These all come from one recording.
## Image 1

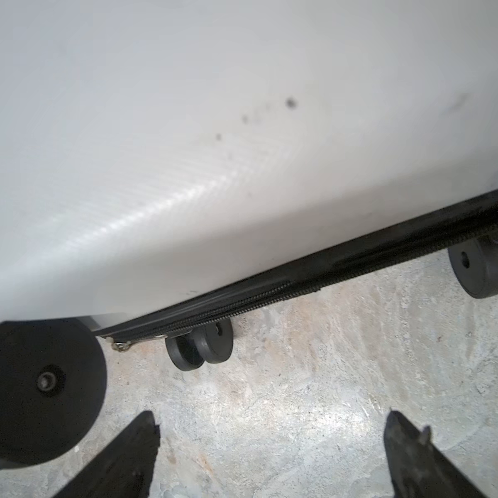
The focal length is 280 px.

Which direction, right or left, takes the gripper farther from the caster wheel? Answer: right
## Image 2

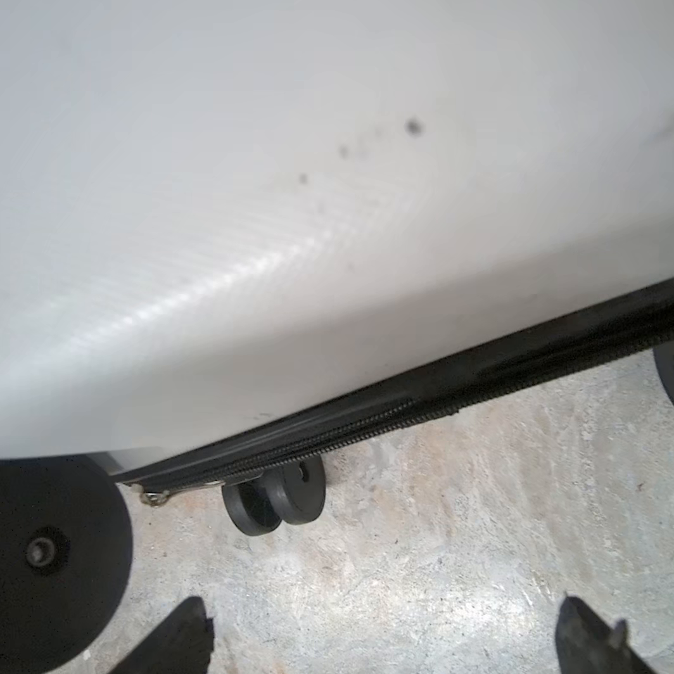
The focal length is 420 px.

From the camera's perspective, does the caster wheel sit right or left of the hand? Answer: left
